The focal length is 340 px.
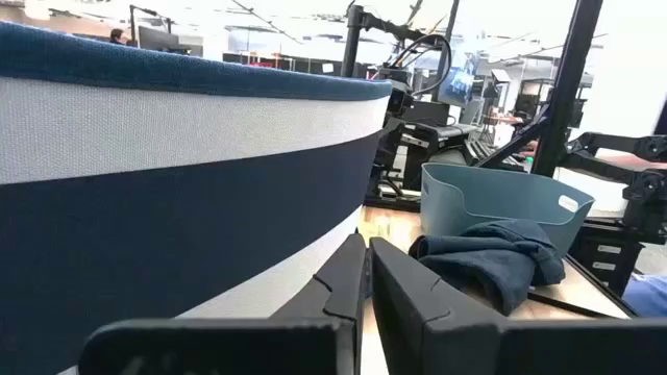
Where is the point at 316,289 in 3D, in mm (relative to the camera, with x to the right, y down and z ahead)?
(-4, 20, 70)

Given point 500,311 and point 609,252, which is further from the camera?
point 609,252

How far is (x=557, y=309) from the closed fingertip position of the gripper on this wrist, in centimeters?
36.5

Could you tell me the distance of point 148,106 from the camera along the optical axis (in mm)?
90

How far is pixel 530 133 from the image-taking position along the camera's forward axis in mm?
740

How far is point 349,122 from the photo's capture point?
0.16 metres

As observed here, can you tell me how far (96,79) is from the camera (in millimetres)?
79

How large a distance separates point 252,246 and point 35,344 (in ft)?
0.22

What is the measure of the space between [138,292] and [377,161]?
667 millimetres

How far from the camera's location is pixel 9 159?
7.4 cm

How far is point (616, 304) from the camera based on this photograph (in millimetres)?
383

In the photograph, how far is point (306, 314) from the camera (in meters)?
0.06

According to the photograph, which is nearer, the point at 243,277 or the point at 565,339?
the point at 565,339

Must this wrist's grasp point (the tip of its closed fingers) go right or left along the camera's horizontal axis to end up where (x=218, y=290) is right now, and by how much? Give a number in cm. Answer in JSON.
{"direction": "left", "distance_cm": 5.4}

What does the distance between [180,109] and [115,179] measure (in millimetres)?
26

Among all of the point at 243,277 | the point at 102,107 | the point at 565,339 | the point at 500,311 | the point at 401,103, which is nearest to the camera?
the point at 565,339

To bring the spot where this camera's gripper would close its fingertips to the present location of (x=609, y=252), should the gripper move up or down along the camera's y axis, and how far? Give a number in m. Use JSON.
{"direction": "down", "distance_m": 0.117}

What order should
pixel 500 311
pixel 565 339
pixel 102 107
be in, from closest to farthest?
pixel 565 339
pixel 102 107
pixel 500 311

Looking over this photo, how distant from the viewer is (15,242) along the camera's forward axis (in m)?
0.08

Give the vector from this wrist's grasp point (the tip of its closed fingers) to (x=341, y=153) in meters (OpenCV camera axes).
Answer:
(-0.008, -0.037, 0.051)

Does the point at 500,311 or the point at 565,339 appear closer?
the point at 565,339

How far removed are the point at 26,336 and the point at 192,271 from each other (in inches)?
1.73

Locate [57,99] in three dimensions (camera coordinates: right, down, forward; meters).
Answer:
(-0.063, -0.021, 0.075)

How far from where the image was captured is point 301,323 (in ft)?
0.12

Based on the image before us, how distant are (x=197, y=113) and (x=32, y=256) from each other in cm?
5.5

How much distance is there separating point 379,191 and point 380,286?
24.71 inches

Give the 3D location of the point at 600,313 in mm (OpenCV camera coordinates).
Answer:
(290, 134, 366)
